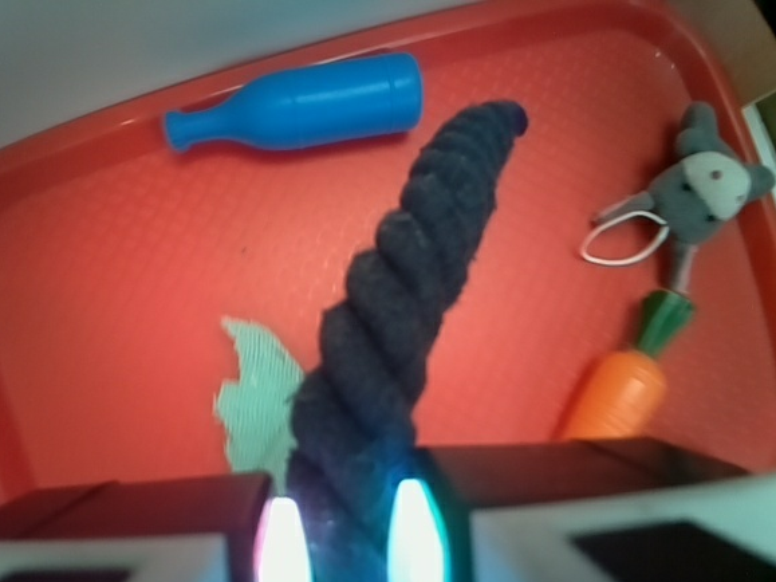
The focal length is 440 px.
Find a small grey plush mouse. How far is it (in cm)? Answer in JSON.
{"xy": [708, 187], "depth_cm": 18.0}
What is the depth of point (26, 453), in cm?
19.5
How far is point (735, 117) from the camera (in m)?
0.204
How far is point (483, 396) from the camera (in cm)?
20.9
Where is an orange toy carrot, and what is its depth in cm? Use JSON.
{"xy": [625, 392], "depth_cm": 19.0}
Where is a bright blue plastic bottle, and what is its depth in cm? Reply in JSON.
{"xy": [362, 97], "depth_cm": 17.8}
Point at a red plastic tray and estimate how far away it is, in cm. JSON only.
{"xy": [103, 251], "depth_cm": 19.6}
